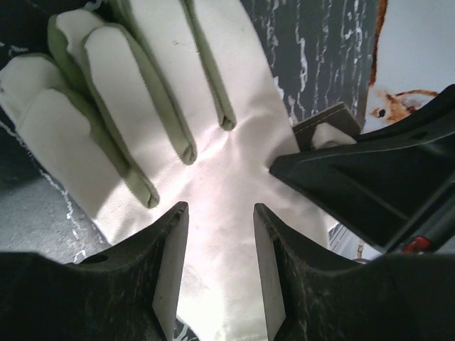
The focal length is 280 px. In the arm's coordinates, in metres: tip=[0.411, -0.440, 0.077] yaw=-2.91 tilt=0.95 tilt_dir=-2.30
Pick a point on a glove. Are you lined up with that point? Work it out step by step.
Glove: at (158, 111)
Where the gripper would land if lowered straight down: (173, 187)
Offset right in the image ≈ -0.014 m
Offset up in the image ≈ 0.050 m
Image right, in the arm's axes = (cos(yaw), sin(yaw)) = (cos(-2.91), sin(-2.91)) = (-0.973, -0.230)
Image up, in the arm's axes = (-sin(yaw), cos(yaw)) = (0.230, -0.973)
Move = offset right × image right + offset up × image up = -0.014 × (-0.973, -0.230) + 0.050 × (0.230, -0.973) = (0.025, -0.045) m
Goal = tip + move = (0.411, -0.440) + (0.025, -0.045) = (0.436, -0.485) m
Distance to move = √(0.025² + (-0.045)²) = 0.051 m
Lined up (within 0.02 m)? 0.051 ≥ 0.02, so no
